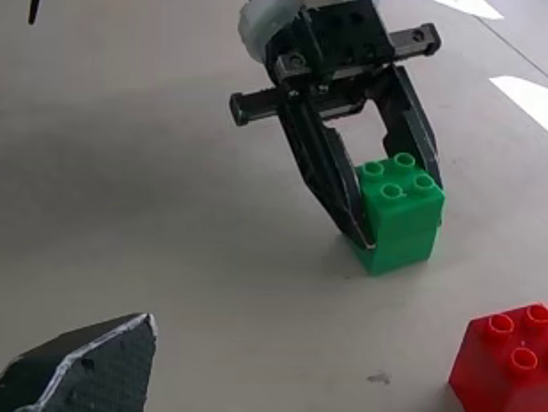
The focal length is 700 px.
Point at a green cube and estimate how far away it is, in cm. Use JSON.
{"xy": [403, 198], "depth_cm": 26.9}
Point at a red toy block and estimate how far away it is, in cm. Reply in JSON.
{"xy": [516, 372], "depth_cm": 21.3}
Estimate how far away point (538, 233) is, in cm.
31.5
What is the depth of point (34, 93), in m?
0.36
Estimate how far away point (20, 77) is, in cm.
36.3
